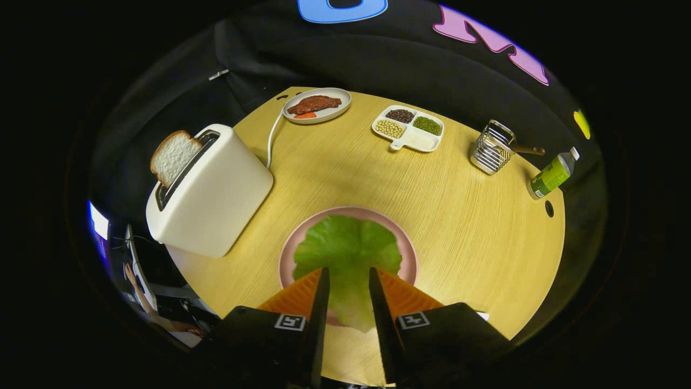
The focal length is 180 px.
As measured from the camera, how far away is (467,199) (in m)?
0.291

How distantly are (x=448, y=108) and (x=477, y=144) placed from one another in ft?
0.699

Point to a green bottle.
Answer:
(554, 176)

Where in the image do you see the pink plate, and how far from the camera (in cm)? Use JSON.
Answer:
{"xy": [351, 211], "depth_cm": 26.9}

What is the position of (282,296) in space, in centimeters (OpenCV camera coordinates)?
(-4.6, 7.2, 9.6)

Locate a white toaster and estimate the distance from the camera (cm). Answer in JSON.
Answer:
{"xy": [216, 189], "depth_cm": 20.1}

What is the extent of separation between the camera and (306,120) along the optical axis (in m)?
0.398

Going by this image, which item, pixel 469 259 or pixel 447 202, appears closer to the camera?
pixel 469 259

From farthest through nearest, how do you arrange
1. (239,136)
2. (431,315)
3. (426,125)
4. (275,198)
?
(239,136) > (426,125) > (275,198) > (431,315)

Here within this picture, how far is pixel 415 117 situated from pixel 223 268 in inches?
23.31

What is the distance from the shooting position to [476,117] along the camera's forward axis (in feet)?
1.228

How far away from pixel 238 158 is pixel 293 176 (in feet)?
0.454

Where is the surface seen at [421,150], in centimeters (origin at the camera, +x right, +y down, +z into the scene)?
(14.8, -12.2, 33.3)

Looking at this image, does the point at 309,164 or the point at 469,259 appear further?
the point at 309,164

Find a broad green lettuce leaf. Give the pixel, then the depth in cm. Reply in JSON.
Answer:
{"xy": [349, 246], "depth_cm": 23.3}

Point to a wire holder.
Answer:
(491, 147)

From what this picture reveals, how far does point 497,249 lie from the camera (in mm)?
236

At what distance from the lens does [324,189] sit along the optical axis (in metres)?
0.325

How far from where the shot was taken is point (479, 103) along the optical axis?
0.325m

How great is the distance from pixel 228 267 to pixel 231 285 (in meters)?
0.043

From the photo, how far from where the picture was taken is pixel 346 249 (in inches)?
9.10

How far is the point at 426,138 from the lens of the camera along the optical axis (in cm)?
34.7
